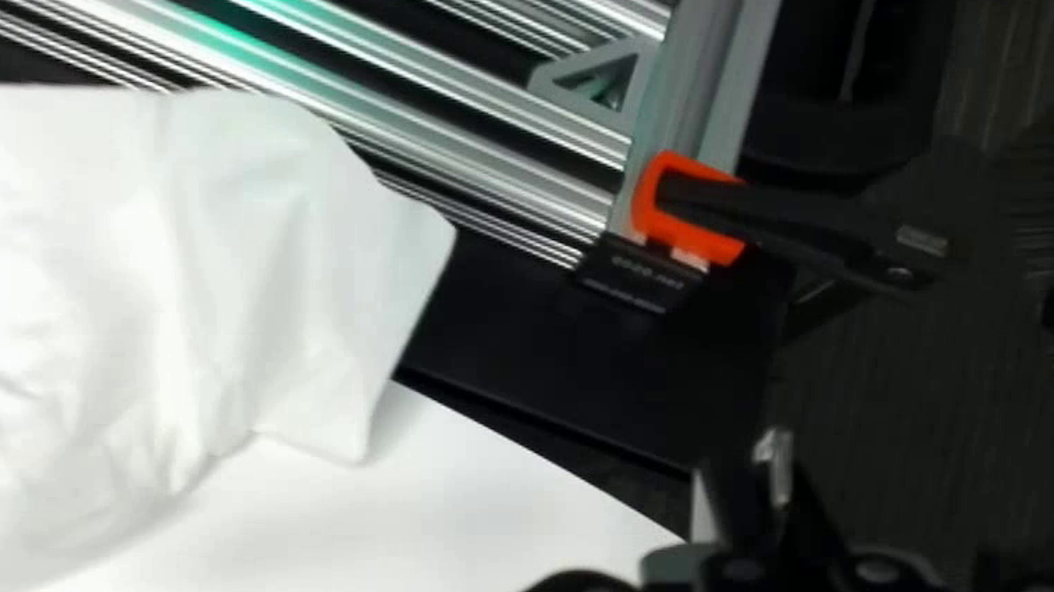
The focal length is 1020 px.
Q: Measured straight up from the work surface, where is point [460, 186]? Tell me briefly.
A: It's 0.028 meters up.
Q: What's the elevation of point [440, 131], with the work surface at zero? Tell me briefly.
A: Its height is 0.036 meters.
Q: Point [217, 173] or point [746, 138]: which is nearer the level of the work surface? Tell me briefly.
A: It's point [746, 138].
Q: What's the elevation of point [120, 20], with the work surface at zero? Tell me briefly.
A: It's 0.036 meters up.
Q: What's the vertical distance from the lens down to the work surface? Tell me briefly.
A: It's 0.330 meters up.
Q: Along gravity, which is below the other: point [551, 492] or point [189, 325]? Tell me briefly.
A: It's point [551, 492].
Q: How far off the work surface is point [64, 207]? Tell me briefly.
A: It's 0.039 meters up.
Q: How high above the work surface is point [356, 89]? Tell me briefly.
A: It's 0.037 meters up.
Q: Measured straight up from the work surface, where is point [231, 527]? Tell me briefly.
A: It's 0.000 meters up.
